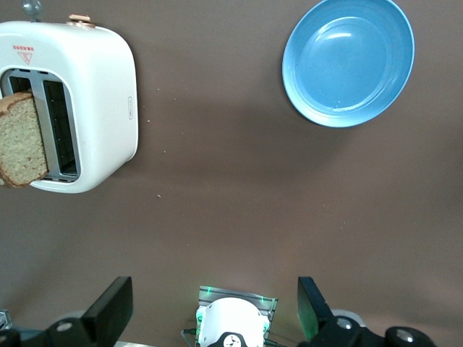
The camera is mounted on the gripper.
If you slide a card upward over the picture from the bottom, which of the slice at pixel <23, 159> or the toaster at pixel <76, 65> disappears later?
Answer:
the toaster
Suppose the toaster at pixel <76, 65> gets flicked horizontally so it crosses the whole picture before leaving. Does it go left or right?
Answer:
right
If the gripper pulled the slice at pixel <23, 159> sideways toward itself, which way would the slice at pixel <23, 159> slide, left or right, from the camera's view?
Answer:
right
Holding the toaster at pixel <76, 65> still, which way must the gripper be shifted, right or left as the camera sees it, to end up at the toaster at pixel <76, 65>?
Answer:
left
